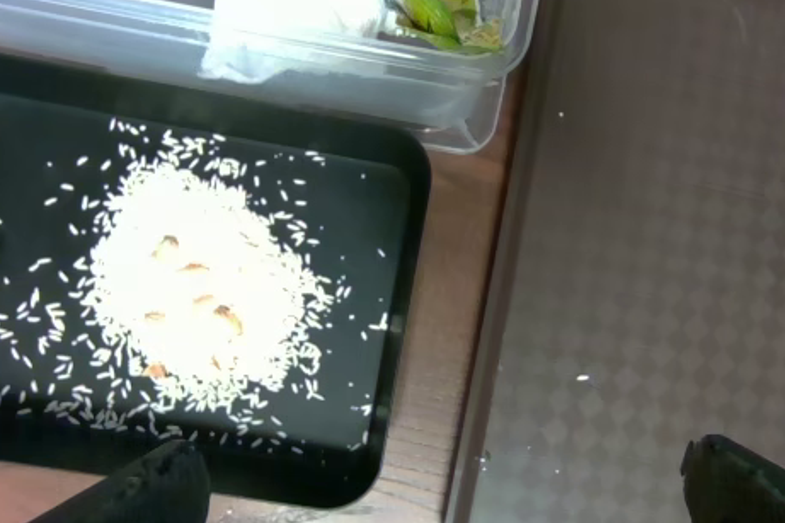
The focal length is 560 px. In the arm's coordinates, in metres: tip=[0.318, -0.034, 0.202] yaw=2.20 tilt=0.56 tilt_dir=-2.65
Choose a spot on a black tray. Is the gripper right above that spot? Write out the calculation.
Black tray: pixel (0, 116)
Going straight down, the gripper lands at: (404, 370)
Error right in the image ≈ -0.225 m
Error up in the image ≈ 0.135 m
Image right, in the arm's axes = (cos(yaw), sin(yaw)) = (cos(2.20), sin(2.20)) = (-0.589, 0.808)
Image up, in the arm's axes = (-sin(yaw), cos(yaw)) = (-0.808, -0.589)
Move = error right · image right + error up · image up = -0.225 · (-0.589, 0.808) + 0.135 · (-0.808, -0.589) = (0.023, -0.261) m
Target = tip + move = (0.318, -0.034) + (0.023, -0.261) = (0.341, -0.295) m
Distance to move = √(0.023² + (-0.261)²) = 0.262 m
Lined up (within 0.02 m)? 0.262 ≥ 0.02, so no
